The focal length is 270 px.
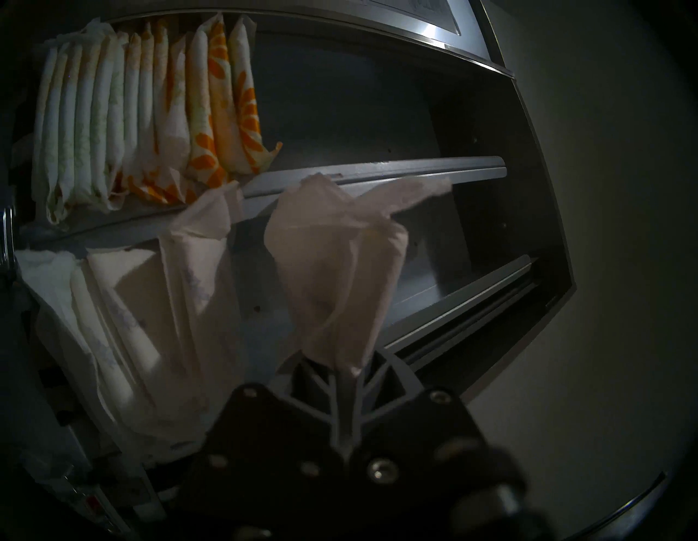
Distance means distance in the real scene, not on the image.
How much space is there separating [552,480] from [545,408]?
11.6cm

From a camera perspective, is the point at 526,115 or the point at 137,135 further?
the point at 526,115

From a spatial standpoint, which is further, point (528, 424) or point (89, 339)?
point (528, 424)

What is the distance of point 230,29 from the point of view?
0.127 metres

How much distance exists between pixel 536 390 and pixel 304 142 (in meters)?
0.429

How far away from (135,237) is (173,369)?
64 mm

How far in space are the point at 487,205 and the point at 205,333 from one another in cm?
35.7

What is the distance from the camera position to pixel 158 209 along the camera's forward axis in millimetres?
121

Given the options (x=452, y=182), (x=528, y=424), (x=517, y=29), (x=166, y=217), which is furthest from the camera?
(x=517, y=29)

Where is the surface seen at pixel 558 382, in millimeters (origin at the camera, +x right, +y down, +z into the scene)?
(333, 178, 358)

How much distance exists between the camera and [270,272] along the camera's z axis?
226mm

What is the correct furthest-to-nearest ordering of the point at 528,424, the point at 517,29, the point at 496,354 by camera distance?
1. the point at 517,29
2. the point at 528,424
3. the point at 496,354

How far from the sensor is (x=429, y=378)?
0.189m

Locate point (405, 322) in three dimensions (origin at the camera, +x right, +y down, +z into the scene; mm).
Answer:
(45, 40, 193)

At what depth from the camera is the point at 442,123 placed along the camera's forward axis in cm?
34.7

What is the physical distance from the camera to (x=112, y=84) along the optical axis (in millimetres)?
95

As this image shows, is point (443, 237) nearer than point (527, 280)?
No

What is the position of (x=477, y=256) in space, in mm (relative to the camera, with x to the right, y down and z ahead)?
(186, -16, 361)

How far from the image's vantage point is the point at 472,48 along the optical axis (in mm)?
270

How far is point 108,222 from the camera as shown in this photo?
0.110 m

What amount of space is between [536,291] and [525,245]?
2.51 inches

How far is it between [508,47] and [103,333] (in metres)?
0.761

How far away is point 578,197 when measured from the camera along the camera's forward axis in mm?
527
